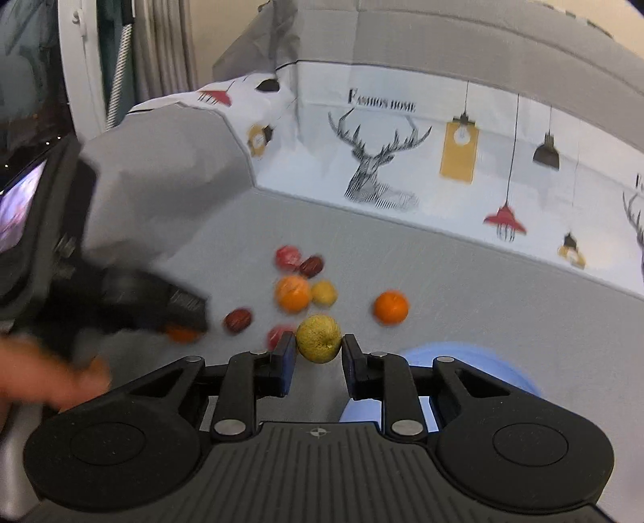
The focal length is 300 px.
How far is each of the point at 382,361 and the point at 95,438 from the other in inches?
3.50

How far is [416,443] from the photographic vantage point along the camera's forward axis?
0.053m

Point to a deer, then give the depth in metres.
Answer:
(364, 176), 0.509 metres

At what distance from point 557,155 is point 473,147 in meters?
0.167

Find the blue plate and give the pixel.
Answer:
(475, 354)

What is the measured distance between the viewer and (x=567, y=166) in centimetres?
38.1

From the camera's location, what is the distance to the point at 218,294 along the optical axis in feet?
1.095

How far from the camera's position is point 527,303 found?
1.044ft

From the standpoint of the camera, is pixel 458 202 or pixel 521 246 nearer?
pixel 521 246

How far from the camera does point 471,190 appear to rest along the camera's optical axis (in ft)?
1.490

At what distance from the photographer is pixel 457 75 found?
1.367ft

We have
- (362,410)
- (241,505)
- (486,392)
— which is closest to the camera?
(241,505)

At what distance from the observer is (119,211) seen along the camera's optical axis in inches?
10.79

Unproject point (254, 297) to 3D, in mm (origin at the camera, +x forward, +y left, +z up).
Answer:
(334, 74, -29)

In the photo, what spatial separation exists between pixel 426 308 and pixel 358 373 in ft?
0.803

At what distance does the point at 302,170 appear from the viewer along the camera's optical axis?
1.758 feet

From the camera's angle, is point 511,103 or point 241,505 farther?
point 511,103

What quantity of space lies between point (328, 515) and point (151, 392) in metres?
0.060

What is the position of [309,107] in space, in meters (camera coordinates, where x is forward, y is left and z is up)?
(0.527, 0.020, 0.318)

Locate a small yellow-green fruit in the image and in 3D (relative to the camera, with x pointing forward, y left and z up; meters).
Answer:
[319,339], at (0.140, 0.000, -0.032)
